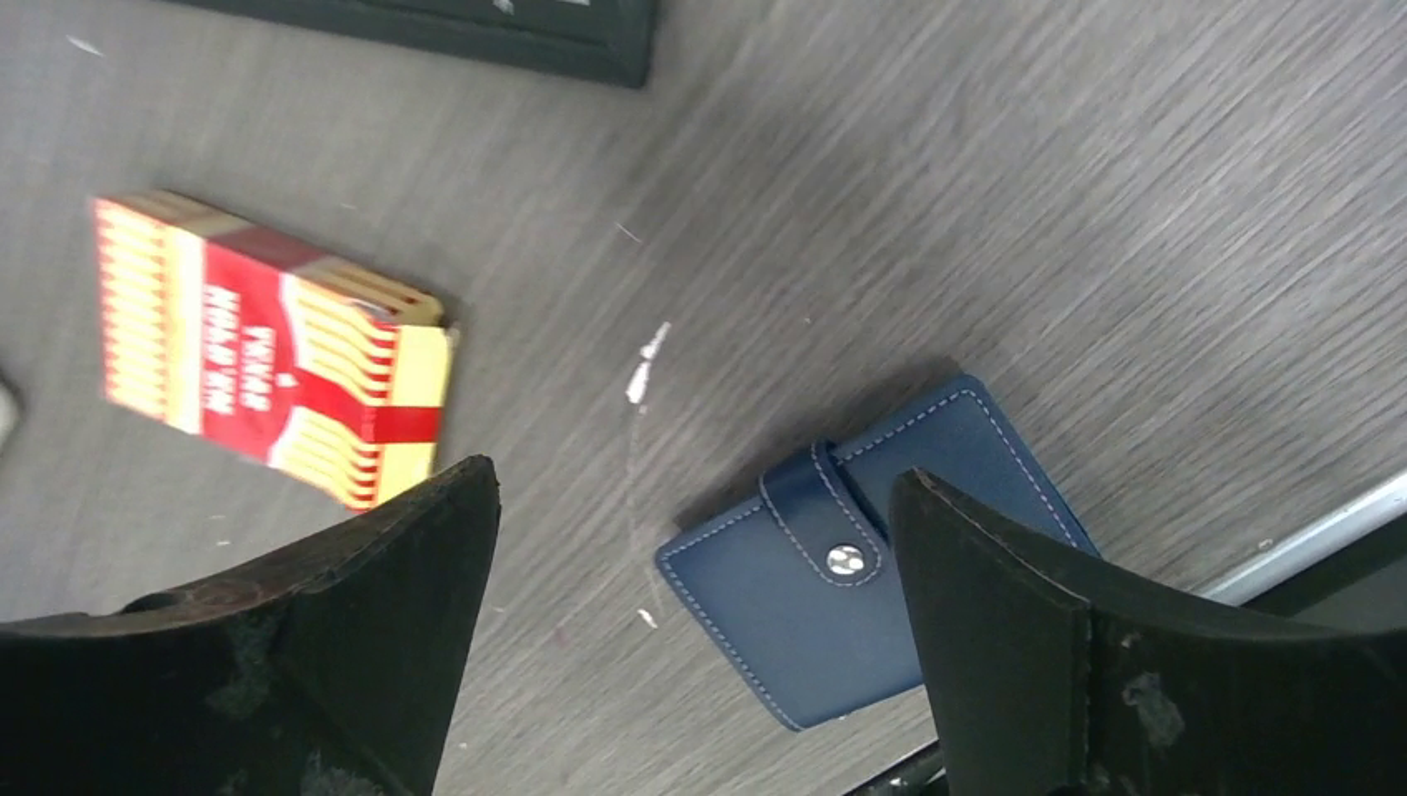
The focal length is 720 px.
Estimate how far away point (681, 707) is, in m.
0.250
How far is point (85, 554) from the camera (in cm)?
28.6
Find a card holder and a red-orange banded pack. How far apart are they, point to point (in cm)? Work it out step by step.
Card holder: at (778, 572), depth: about 19.8 cm
Red-orange banded pack: at (276, 349), depth: about 20.0 cm
Difference in the image plane: about 15.4 cm
Depth difference = 20.0 - 19.8 = 0.2 cm
Distance = sqrt(difference in the image plane^2 + depth difference^2) = sqrt(15.4^2 + 0.2^2) = 15.4 cm
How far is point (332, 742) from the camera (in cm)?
8.4
